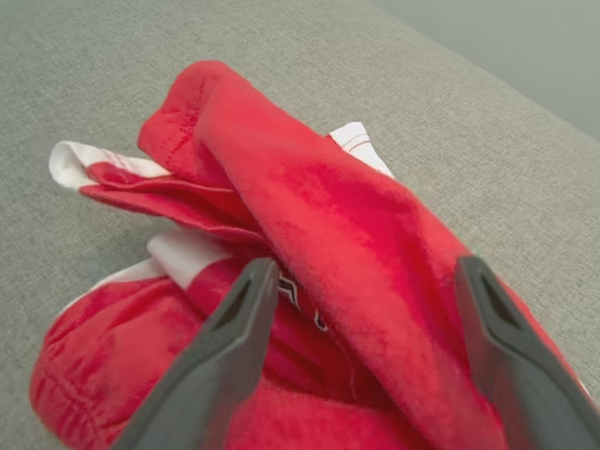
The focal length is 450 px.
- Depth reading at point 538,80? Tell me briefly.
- About 60 centimeters from the camera.
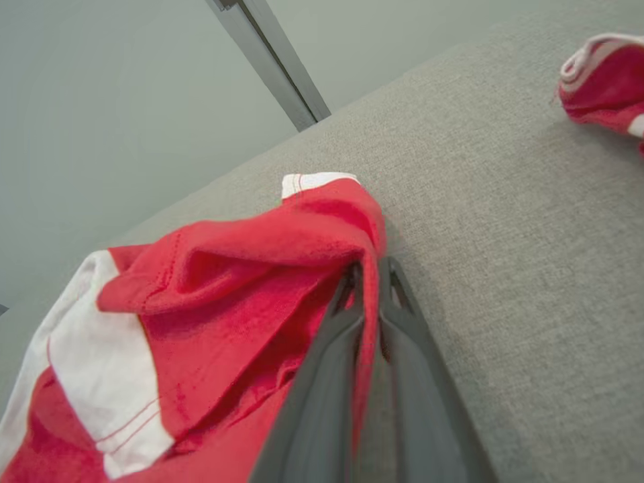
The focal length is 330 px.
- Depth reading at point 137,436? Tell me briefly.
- About 12 centimeters from the camera.
